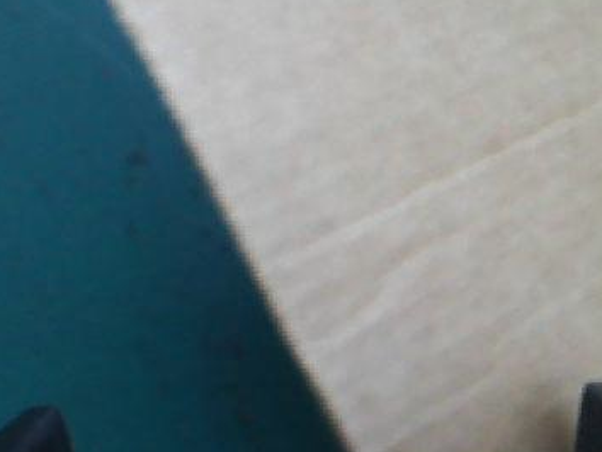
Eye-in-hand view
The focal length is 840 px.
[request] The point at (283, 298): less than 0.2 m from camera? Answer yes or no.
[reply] yes
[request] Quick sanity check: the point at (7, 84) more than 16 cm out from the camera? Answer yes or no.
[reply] yes
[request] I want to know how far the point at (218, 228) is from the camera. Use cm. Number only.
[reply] 23
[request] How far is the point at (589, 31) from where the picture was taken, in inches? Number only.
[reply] 6
